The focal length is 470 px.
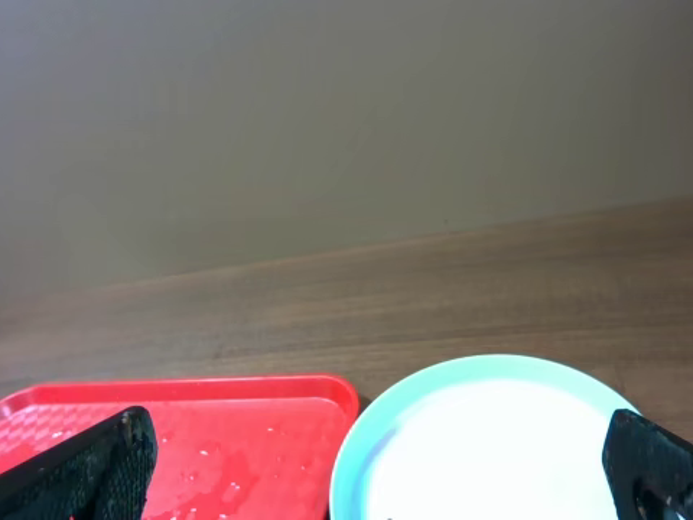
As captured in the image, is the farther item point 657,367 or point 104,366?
point 104,366

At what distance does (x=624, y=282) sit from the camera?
0.42 m

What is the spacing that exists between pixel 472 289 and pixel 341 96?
0.924ft

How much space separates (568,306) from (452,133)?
0.26 meters

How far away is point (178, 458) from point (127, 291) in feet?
1.45

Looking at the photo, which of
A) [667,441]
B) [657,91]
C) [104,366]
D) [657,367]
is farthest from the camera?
[104,366]

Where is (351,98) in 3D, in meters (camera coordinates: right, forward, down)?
(0.007, 0.567, -0.195)

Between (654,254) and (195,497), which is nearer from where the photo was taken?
(195,497)

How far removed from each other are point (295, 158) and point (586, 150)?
362 millimetres

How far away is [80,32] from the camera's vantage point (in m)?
0.60

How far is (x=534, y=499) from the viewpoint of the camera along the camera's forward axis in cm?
25.4

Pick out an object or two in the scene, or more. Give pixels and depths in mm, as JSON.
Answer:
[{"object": "plate", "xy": [484, 432], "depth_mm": 302}]

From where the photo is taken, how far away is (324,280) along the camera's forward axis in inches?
23.37

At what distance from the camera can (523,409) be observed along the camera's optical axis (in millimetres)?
308

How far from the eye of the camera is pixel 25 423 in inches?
18.93

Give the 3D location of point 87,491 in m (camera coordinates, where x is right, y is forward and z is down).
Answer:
(-0.041, 0.077, 0.037)

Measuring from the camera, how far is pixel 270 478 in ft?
1.08

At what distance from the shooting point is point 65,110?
0.66m
